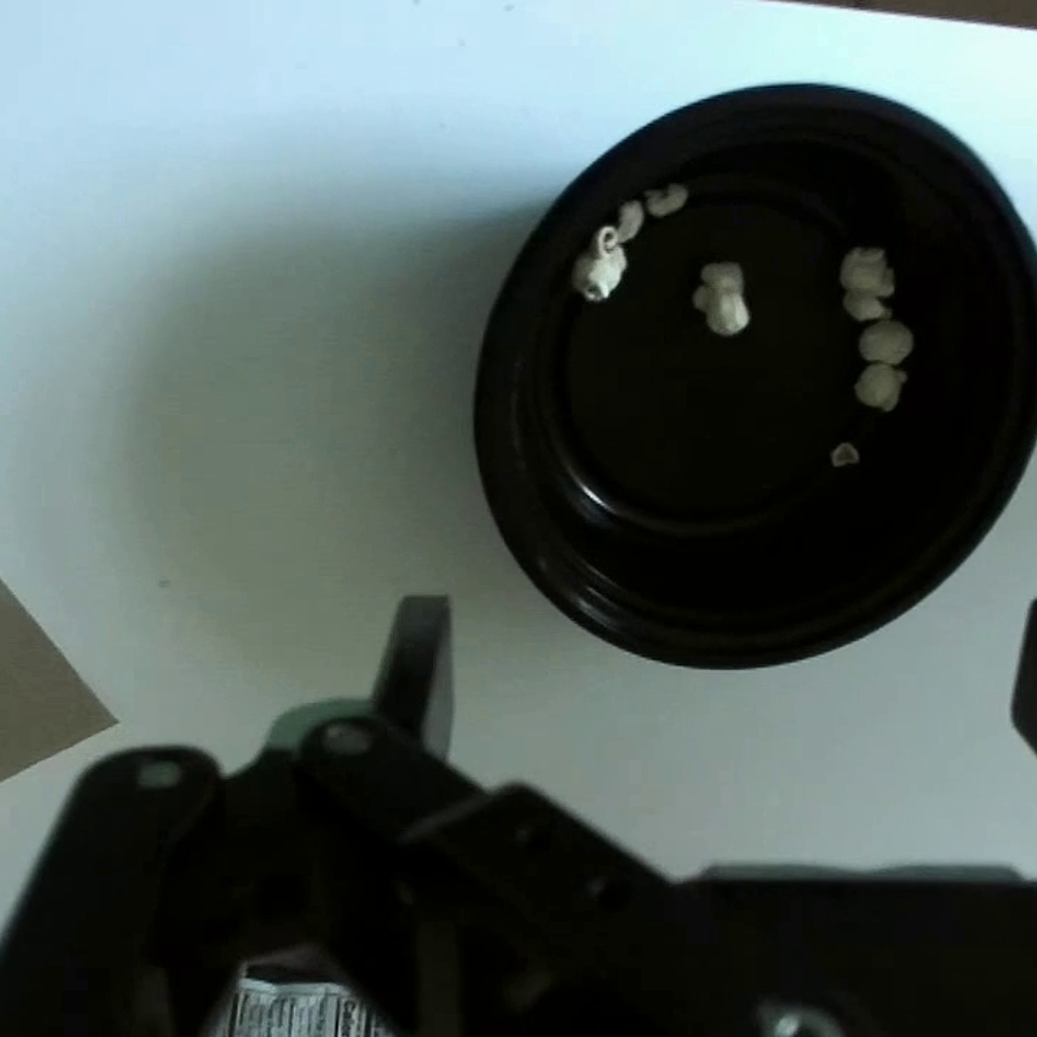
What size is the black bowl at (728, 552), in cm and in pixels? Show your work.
Actual size ≈ 17.5 cm
Edge pixels: (519, 559), (1004, 195)
Size in pixels = √((1004 − 519)² + (559 − 195)²) = 606 px
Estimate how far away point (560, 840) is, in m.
0.091
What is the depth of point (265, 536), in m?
0.366
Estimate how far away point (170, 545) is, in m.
0.362
